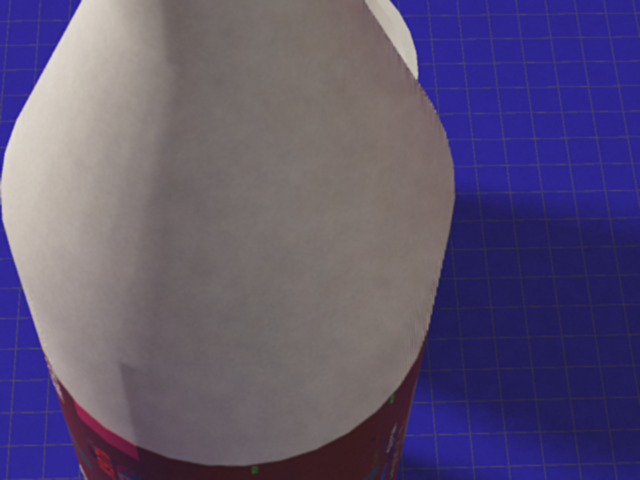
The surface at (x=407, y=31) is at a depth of 381 millimetres.
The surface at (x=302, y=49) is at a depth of 192 millimetres.
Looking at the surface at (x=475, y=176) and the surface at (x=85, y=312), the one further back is the surface at (x=475, y=176).
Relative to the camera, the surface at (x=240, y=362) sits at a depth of 220 millimetres.
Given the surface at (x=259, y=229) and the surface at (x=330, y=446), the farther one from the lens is the surface at (x=330, y=446).
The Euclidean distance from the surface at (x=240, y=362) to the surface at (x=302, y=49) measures 53 millimetres.
